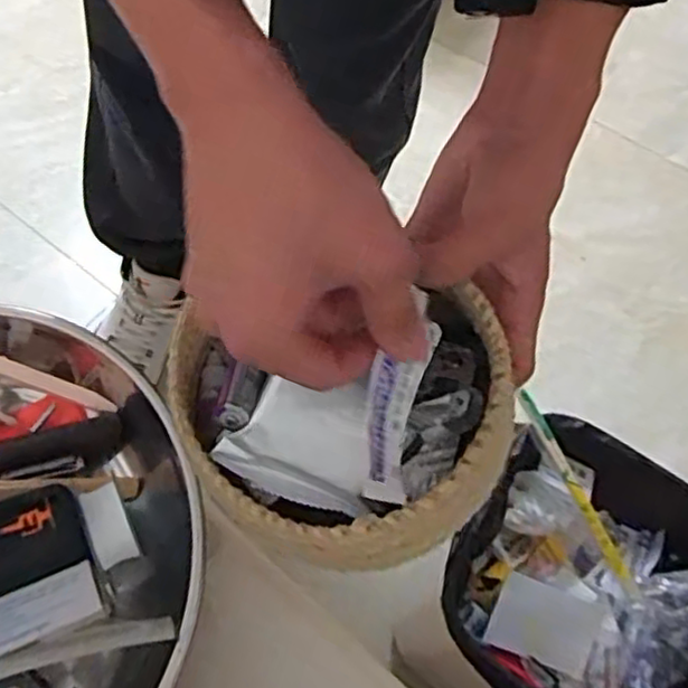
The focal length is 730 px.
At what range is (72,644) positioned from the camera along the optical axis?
33.6cm

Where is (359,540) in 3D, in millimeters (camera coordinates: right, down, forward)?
(3, 77, 315)

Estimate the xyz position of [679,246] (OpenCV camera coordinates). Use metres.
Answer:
(0.478, -0.153, 1.159)

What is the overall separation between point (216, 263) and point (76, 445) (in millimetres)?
198

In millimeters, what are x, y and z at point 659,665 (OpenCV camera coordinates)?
(246, 253, 691)

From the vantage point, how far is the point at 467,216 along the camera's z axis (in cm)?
35.6

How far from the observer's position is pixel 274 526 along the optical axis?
32.1cm

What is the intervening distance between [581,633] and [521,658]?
0.179 ft

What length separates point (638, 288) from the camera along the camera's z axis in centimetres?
110.4

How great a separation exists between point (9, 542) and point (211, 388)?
0.403 feet

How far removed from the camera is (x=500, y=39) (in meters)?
0.36

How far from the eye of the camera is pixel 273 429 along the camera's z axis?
33.4cm

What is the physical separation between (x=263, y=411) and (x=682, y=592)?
1.763 ft

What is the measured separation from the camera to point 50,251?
3.281 feet

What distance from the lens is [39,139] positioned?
1065mm

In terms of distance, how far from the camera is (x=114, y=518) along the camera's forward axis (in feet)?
1.20
